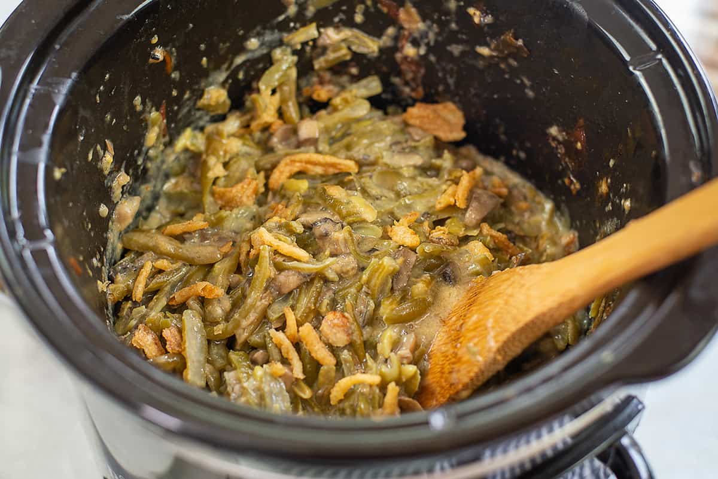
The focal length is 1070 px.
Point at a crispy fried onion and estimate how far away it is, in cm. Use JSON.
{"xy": [309, 167], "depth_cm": 54.3}
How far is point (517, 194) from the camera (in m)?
0.573
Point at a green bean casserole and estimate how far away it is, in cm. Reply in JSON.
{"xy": [322, 240], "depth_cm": 50.4}
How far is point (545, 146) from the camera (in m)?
0.552
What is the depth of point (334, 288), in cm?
49.5
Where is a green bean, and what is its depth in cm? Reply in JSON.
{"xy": [171, 247], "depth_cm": 50.9}
